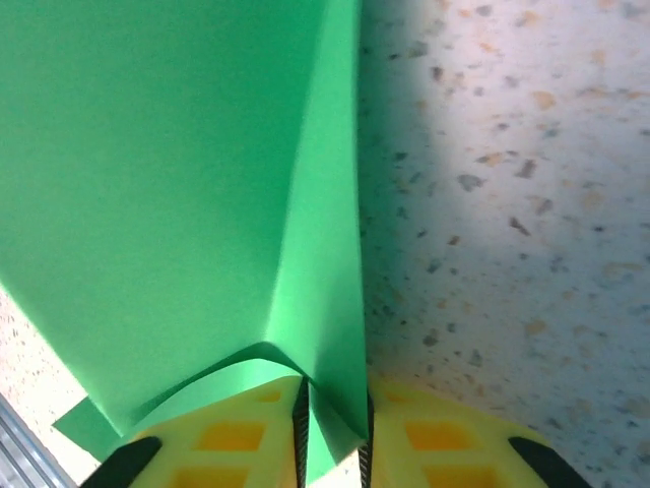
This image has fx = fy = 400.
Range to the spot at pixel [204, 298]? 3.8 in
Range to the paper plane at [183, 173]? 3.1 in
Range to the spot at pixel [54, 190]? 2.9 in
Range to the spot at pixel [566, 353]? 2.8 in
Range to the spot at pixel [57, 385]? 8.4 in
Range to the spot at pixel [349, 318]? 3.2 in
